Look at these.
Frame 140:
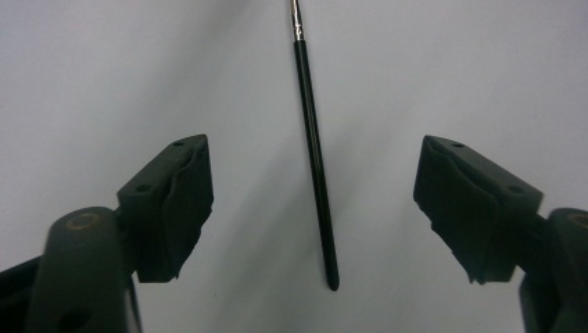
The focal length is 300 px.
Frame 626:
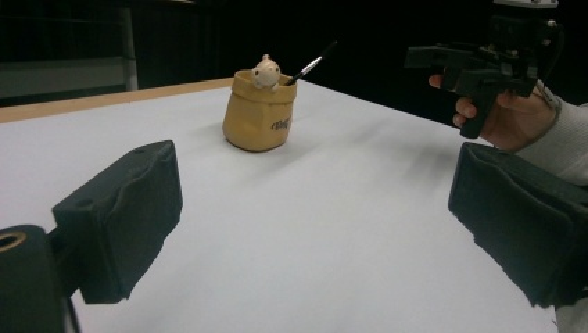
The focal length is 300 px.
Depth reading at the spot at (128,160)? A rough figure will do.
Approximately 8 centimeters
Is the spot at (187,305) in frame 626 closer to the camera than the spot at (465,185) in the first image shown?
No
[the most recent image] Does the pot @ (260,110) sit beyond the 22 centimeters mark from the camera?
Yes
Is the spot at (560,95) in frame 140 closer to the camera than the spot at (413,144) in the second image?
Yes
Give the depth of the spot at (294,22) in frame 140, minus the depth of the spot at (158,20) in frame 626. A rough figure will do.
-201 centimeters
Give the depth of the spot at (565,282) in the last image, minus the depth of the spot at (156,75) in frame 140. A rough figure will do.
-7 centimeters
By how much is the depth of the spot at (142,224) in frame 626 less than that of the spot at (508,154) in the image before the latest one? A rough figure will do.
7 centimeters
